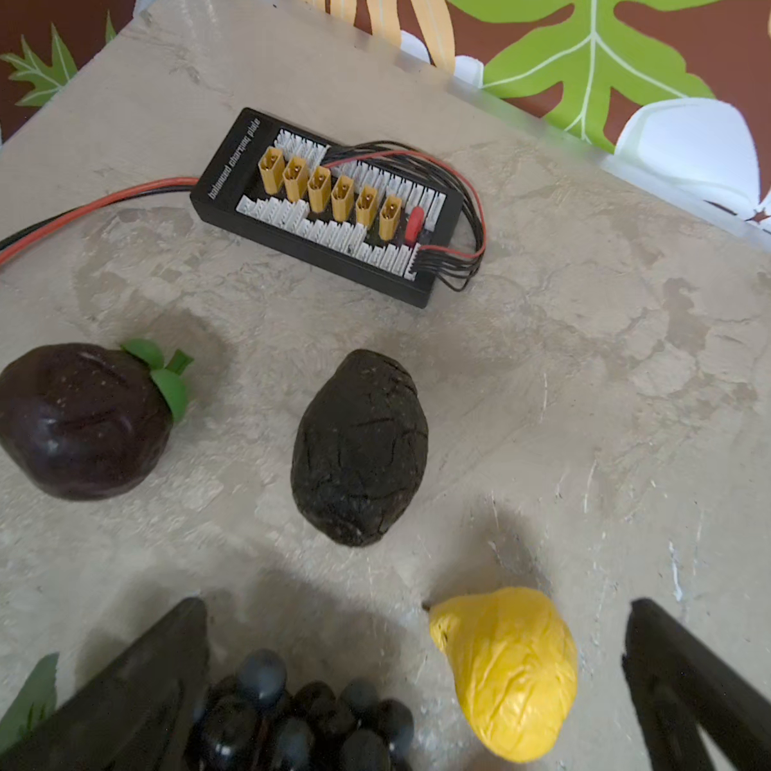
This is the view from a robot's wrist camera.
The fingertips would draw even with the black connector board at x=329, y=207 after a forward move of 202 mm.
The horizontal offset in the image from the tool tip to the black connector board at x=329, y=207 is 46 mm left.
